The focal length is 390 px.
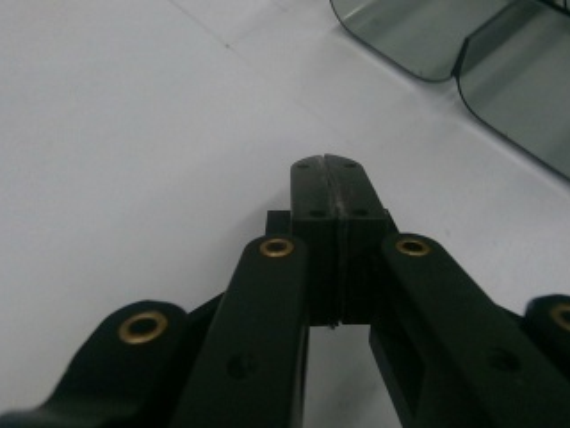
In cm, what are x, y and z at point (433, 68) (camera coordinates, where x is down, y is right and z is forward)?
(-5.2, 5.4, 13.6)

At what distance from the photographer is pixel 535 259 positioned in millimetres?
104

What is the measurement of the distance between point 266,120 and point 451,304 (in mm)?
96

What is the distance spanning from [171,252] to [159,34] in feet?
0.322

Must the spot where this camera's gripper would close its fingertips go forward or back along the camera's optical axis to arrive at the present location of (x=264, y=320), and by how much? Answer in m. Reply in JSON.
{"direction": "back", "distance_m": 0.051}

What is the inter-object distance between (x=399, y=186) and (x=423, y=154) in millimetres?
14

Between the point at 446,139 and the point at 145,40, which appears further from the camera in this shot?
the point at 145,40

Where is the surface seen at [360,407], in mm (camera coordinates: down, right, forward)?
(48, 19, 94)

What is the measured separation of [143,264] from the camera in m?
0.118

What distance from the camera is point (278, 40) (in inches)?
6.05

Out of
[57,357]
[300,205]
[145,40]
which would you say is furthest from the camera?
[145,40]

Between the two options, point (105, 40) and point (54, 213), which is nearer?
point (54, 213)

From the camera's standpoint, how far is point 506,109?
0.125 meters

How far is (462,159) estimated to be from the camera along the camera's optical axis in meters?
0.120

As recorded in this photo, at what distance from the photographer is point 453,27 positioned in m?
0.141

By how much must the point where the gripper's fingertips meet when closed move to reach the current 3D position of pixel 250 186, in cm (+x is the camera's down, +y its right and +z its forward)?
(-0.4, -2.1, 1.8)

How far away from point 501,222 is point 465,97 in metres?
0.047

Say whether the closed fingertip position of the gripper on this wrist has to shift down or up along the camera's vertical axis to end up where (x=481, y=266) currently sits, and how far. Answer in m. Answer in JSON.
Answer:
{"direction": "down", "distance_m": 0.019}

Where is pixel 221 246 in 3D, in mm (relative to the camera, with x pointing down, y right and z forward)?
(10, -19, 117)

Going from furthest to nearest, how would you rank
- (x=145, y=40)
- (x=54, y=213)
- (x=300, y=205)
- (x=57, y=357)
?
(x=145, y=40) > (x=54, y=213) > (x=57, y=357) > (x=300, y=205)

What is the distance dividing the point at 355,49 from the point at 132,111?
0.087 m

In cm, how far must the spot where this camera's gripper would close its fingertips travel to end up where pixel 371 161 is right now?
2.8

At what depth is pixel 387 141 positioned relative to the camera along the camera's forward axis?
0.127 m

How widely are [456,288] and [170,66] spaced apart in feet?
0.447

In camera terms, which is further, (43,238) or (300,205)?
(43,238)

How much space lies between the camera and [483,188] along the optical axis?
115mm

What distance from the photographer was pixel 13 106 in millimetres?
152
